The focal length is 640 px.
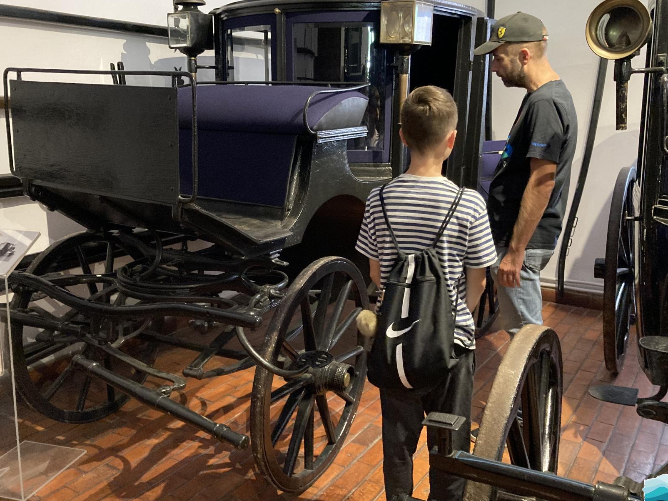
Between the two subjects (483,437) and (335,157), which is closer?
(483,437)

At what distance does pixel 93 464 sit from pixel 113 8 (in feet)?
8.69

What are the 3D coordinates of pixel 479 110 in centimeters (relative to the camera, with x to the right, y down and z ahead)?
(83, -80, 370)

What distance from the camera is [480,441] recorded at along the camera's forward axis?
1447mm

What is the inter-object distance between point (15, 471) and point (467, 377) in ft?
6.30

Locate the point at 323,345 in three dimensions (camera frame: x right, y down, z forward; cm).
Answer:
(-5, 41, 276)

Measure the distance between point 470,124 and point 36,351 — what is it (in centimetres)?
260

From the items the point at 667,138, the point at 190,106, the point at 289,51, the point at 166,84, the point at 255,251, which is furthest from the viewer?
the point at 166,84

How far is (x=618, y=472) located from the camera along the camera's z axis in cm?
278

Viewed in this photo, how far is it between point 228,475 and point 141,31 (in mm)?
2767

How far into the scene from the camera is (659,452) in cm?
294

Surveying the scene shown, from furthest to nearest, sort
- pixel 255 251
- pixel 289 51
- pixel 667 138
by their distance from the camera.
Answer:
pixel 289 51 → pixel 255 251 → pixel 667 138

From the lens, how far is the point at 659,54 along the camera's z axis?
233cm

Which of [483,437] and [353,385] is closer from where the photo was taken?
[483,437]

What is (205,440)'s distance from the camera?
3.04m

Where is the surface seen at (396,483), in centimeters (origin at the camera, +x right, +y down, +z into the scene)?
(20, 76, 211)

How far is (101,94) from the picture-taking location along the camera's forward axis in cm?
233

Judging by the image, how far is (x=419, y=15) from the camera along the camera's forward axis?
10.3ft

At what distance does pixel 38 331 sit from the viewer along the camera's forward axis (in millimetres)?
3698

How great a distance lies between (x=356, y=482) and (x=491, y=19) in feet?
8.74

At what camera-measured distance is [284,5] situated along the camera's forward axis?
11.2 ft

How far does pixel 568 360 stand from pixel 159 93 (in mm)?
2992
